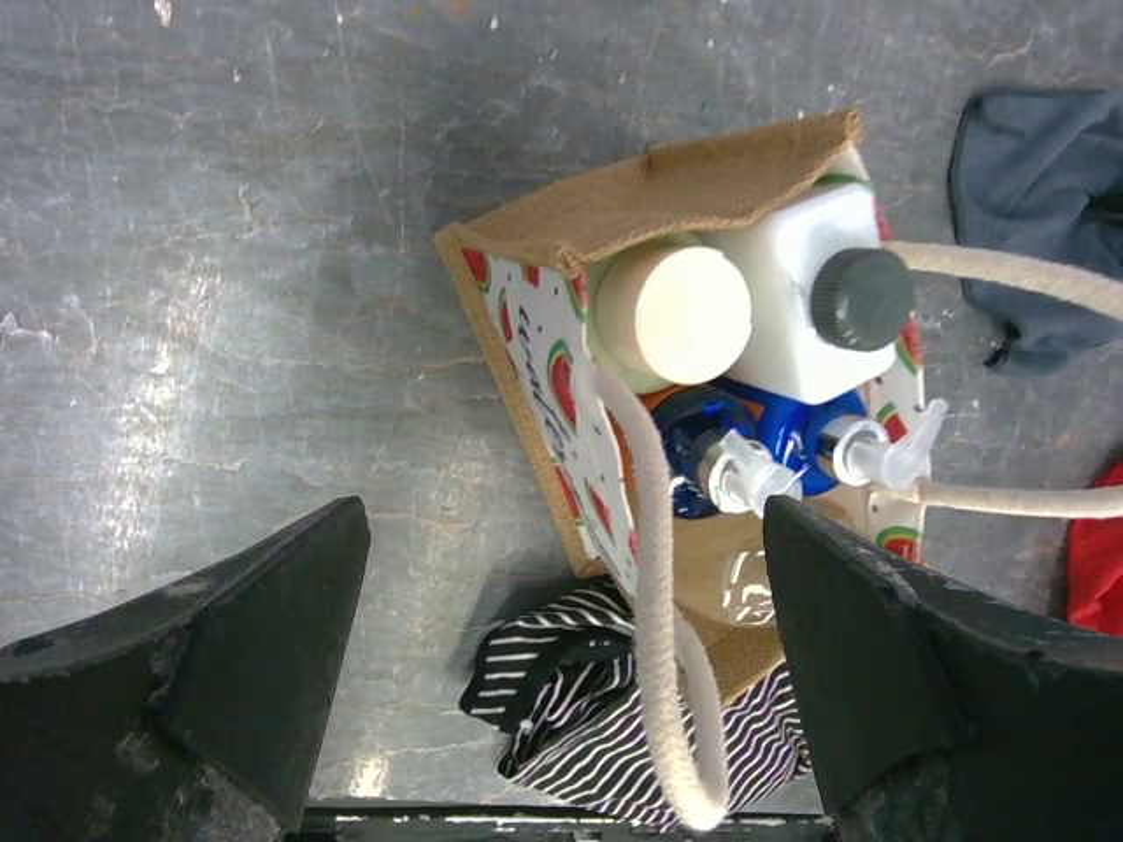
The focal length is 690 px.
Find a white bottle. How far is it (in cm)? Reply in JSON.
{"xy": [832, 293], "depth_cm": 23.0}
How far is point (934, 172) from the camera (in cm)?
45.5
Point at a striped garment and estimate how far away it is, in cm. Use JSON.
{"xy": [555, 685], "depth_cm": 38.5}
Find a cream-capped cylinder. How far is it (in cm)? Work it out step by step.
Pixel: (672, 307)
Endpoints: (671, 246), (671, 383)
Size in pixels = 383 - 246 = 137 px
Actual size ≈ 4.6 cm
Distance = focal length * actual size / size in pixels = 690 * 4.6 / 137 = 23.2 cm
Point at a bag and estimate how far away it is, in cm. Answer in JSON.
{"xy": [644, 192], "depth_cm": 34.4}
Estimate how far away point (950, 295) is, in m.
0.486
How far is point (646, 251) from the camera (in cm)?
23.5
